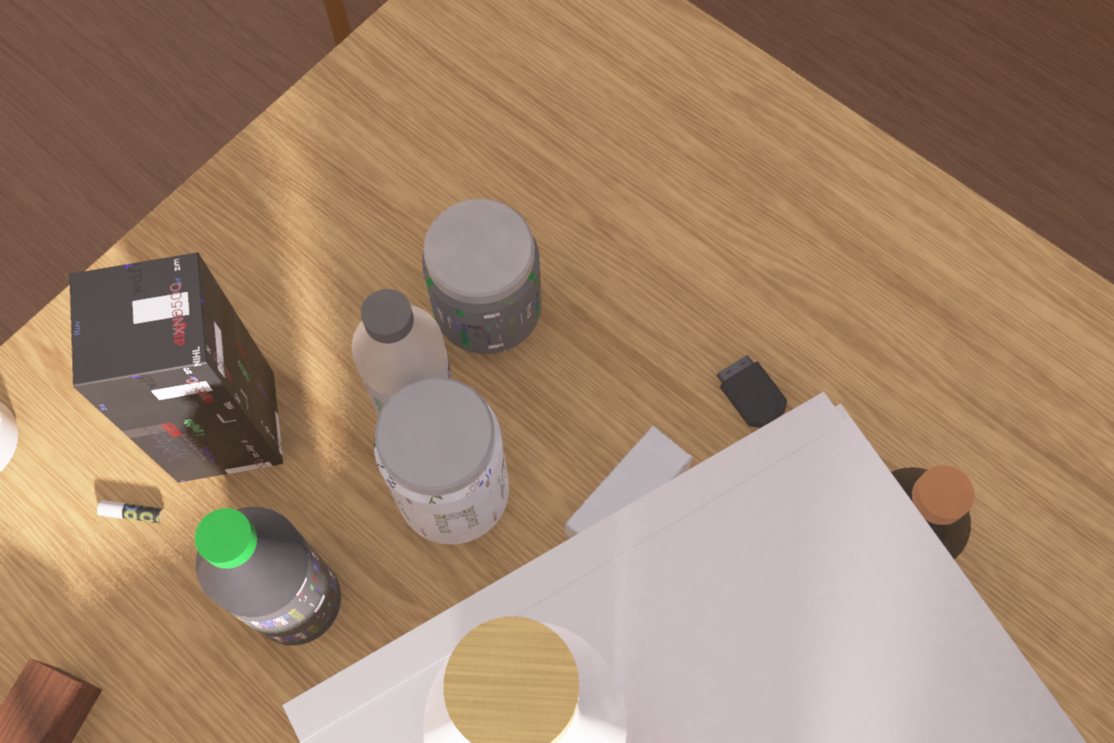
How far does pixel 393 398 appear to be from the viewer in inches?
27.73

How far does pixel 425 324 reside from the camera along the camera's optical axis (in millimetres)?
720

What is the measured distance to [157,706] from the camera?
2.507ft

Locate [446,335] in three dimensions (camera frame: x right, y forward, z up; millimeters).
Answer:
(-80, 846, 26)

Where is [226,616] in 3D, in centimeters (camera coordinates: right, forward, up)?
(-22.3, 78.6, -16.5)

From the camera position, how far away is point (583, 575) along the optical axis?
497mm

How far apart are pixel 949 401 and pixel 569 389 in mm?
274

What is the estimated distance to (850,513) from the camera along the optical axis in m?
0.51

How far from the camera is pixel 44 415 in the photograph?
84.0 centimetres

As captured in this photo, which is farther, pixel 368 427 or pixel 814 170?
pixel 814 170

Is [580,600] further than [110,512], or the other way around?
[110,512]

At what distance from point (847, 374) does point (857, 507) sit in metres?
0.35

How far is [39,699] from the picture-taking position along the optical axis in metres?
0.72

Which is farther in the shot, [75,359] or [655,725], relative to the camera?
[75,359]

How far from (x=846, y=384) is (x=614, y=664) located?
42.2 centimetres

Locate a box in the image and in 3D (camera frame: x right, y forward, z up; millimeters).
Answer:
(174, 367), at (-213, 648, 2)

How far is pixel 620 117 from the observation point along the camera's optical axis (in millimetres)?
931

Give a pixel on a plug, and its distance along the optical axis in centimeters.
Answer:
(752, 392), 83.1 centimeters

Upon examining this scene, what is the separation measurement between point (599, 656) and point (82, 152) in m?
1.55
